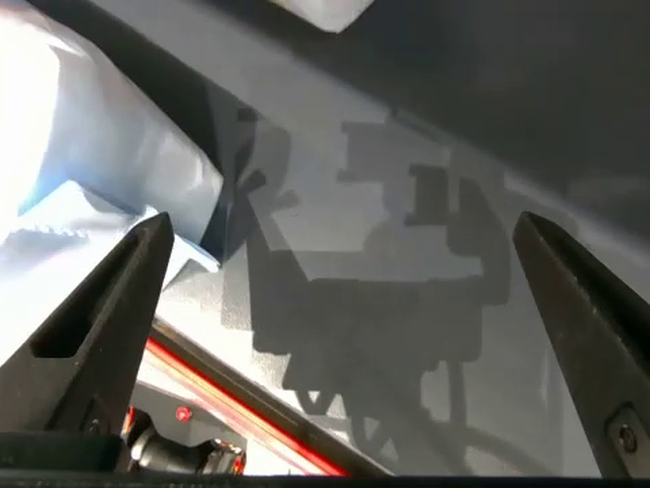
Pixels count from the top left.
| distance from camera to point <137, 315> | 10cm |
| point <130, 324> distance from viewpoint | 9cm |
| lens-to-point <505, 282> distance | 18cm |
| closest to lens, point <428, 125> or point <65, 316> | point <65, 316> |
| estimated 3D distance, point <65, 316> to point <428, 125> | 15cm |
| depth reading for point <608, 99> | 18cm |
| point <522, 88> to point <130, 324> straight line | 17cm |
